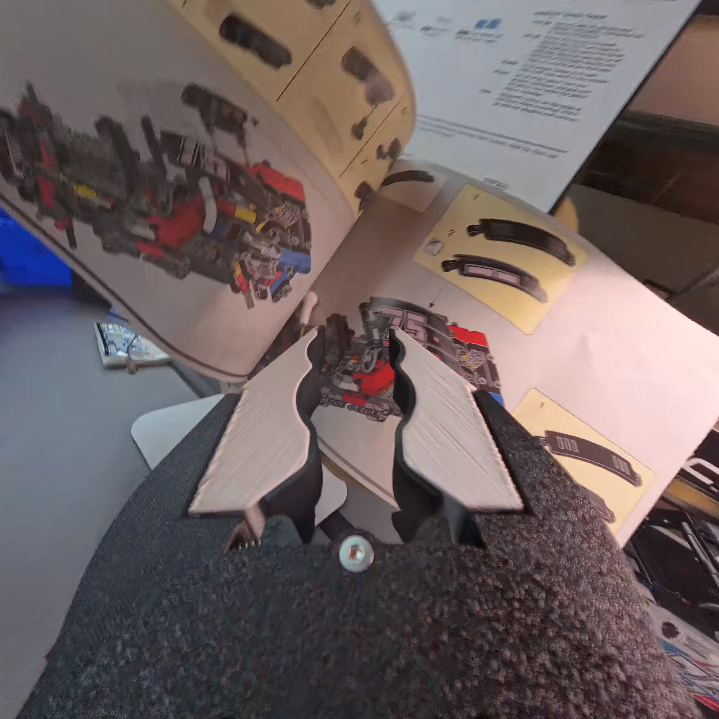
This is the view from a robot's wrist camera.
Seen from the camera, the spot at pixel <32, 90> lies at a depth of 14.1 cm.
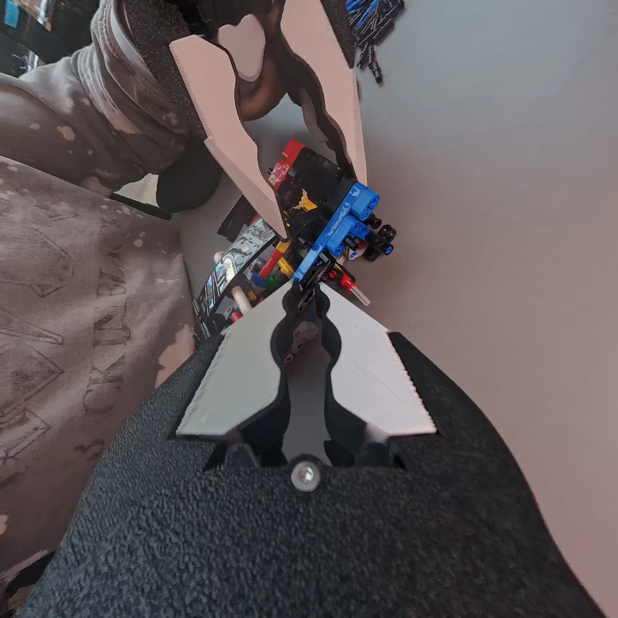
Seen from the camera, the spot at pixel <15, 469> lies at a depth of 19.7 cm.
